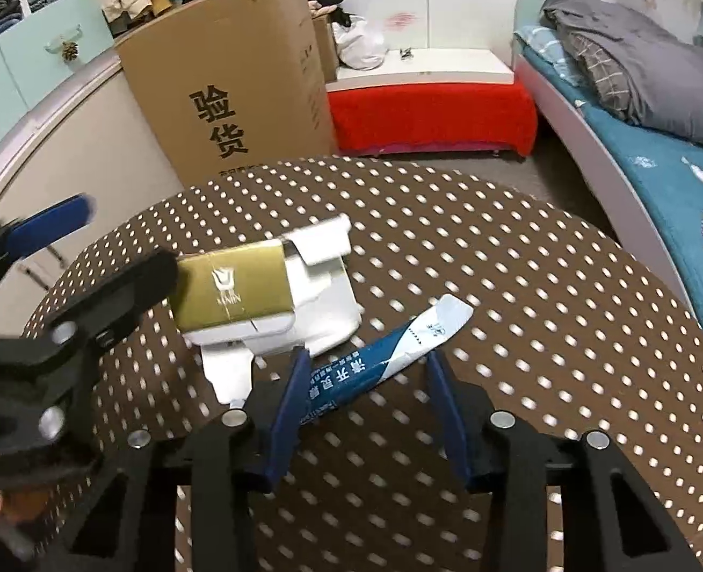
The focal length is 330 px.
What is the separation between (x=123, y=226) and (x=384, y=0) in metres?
1.328

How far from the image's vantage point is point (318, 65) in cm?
81.6

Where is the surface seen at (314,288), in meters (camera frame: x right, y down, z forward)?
(-0.014, 0.001, 0.125)

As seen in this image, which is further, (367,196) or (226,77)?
(226,77)

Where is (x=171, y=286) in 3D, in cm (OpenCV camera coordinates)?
(-6.0, 0.1, 9.9)

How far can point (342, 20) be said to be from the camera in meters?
0.903

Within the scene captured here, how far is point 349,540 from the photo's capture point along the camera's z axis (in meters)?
0.094

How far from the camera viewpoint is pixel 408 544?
90 mm

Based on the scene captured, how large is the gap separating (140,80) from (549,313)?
3.094ft

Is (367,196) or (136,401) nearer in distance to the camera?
(136,401)

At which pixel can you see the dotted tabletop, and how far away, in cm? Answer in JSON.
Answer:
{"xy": [553, 319], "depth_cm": 12.5}

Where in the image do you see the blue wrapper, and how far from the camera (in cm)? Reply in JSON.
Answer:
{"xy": [393, 356], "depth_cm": 12.1}

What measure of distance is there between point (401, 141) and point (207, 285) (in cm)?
119.4

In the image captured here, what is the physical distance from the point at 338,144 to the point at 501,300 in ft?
3.771

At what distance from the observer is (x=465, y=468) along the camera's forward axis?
2.45 inches

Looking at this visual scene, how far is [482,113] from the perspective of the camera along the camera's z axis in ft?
3.304

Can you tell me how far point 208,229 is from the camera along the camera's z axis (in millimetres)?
189

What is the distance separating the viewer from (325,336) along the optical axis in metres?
0.131

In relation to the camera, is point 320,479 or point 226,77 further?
point 226,77
